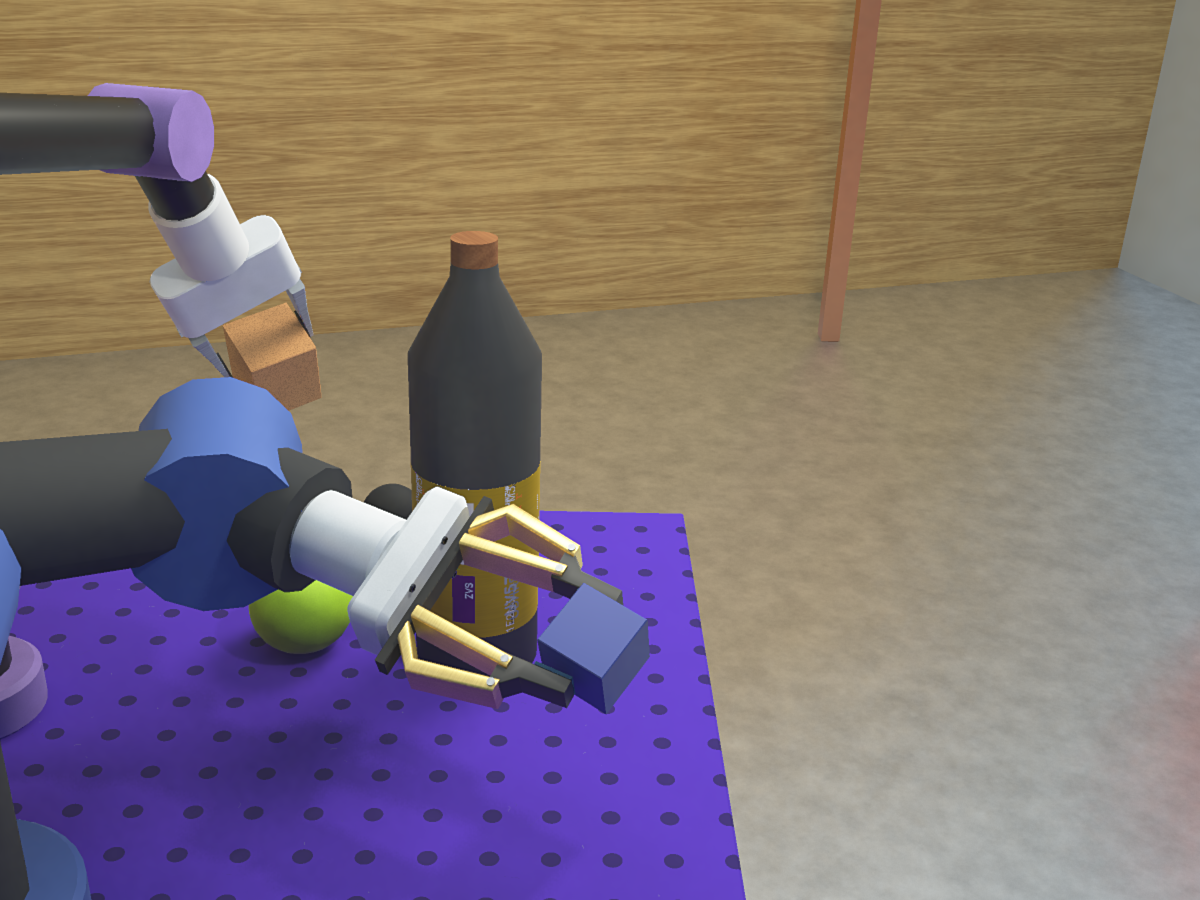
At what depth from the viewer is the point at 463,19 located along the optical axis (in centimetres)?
335.9

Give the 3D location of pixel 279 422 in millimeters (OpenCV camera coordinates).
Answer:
(-196, -17, 791)

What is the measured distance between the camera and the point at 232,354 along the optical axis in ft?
3.956

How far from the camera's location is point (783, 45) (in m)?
3.680

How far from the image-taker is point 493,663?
2.249 feet

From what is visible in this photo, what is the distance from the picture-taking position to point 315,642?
91.2 centimetres

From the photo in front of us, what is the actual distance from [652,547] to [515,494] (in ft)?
0.861

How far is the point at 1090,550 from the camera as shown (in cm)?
264.9

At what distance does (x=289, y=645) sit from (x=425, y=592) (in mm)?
236

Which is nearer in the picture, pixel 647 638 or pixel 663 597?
pixel 647 638

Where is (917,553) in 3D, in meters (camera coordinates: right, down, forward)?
(0.640, 0.209, 2.612)

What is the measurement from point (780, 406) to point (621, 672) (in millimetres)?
2618

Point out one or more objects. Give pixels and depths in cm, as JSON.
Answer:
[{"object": "cube", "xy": [596, 646], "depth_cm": 67.3}, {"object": "bottle", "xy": [478, 436], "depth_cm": 82.7}]

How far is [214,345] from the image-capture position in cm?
348.7

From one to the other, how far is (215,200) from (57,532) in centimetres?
42.4

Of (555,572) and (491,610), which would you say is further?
(491,610)

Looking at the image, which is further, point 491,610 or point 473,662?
point 491,610

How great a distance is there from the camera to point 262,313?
1206 millimetres
